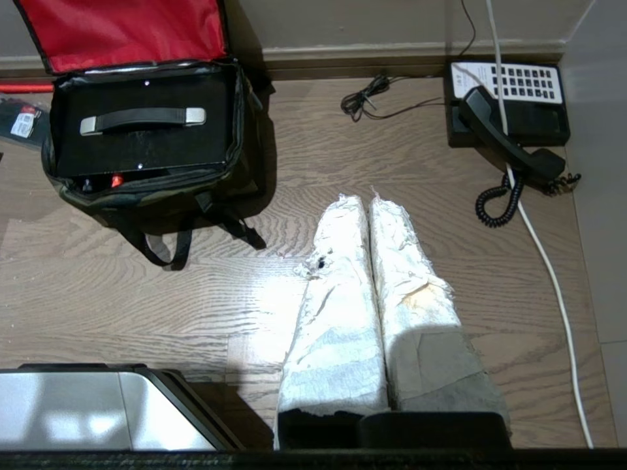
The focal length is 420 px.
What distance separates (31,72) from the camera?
2.848 feet

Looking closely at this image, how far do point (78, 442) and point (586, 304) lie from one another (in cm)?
75.0

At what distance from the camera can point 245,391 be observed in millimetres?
684

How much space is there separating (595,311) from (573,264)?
3.36 inches

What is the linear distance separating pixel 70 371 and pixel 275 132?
1.773ft

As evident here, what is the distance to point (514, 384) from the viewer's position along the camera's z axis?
25.97 inches

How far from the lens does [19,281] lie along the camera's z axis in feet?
2.537

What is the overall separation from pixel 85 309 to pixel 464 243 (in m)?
0.672

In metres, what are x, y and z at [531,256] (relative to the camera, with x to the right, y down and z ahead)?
(0.379, 0.037, 0.718)

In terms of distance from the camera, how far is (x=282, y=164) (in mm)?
805

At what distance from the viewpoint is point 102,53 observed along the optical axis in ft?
2.315

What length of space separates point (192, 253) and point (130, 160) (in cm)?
19.2

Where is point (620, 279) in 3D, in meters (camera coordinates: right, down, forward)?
(0.467, 0.067, 0.619)

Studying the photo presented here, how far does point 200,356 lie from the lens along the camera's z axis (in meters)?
0.707

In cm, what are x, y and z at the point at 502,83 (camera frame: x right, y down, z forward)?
(34.9, -27.9, 76.5)

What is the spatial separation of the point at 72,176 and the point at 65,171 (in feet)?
0.050

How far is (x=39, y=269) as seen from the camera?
2.550 feet

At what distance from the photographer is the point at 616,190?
62.3 centimetres
